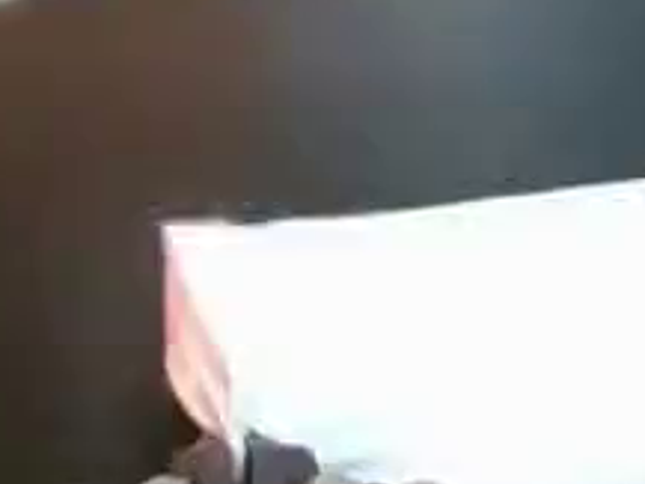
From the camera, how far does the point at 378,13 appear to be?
49.7cm

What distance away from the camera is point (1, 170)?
396 mm

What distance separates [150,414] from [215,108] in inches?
7.50

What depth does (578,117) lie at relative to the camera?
1.273ft

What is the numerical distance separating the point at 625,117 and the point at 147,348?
0.674ft

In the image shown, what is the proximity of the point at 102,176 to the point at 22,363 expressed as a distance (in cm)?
11.4

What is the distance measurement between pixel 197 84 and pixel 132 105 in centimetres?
3.2

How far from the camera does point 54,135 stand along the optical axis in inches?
16.48

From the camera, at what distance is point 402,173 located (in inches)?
14.28

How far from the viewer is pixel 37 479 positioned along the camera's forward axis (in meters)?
0.25

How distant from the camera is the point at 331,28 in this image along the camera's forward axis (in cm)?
48.6

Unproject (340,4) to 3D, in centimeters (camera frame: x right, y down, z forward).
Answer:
(0.8, -12.3, 51.1)

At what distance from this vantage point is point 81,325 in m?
0.30

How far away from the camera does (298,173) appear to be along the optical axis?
0.37 m

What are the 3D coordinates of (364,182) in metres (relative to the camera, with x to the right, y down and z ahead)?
(0.014, -0.022, 0.359)

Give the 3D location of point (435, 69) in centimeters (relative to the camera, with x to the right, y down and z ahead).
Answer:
(4.7, -7.5, 43.5)
